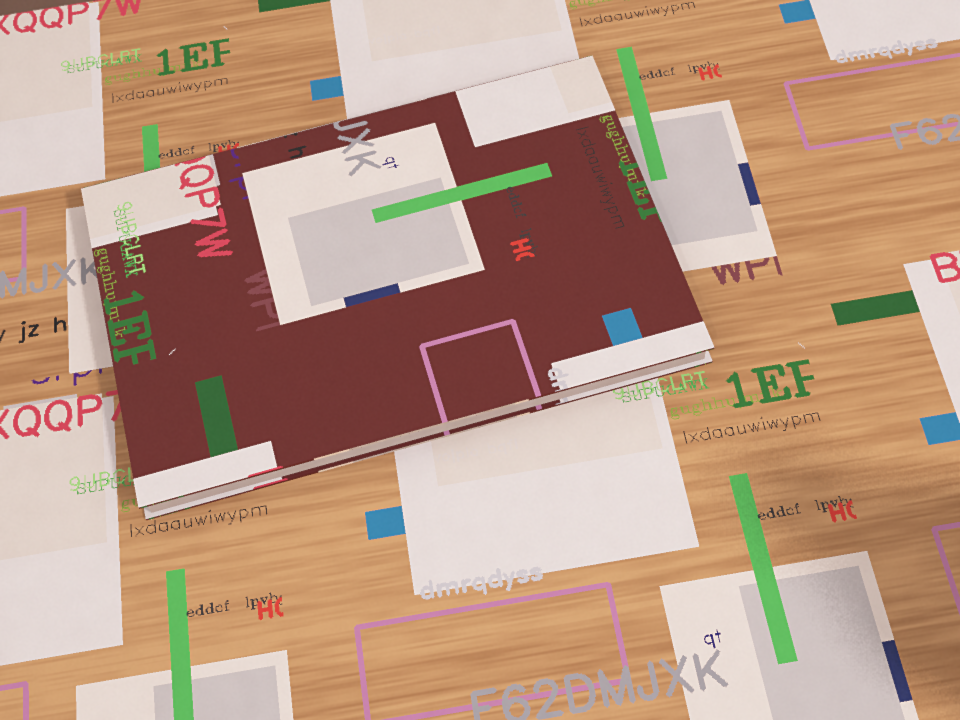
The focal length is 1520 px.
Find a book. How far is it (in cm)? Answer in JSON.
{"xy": [383, 285], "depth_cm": 47.3}
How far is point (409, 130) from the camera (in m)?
0.50
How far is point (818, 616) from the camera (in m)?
0.42
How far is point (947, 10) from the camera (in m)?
0.53
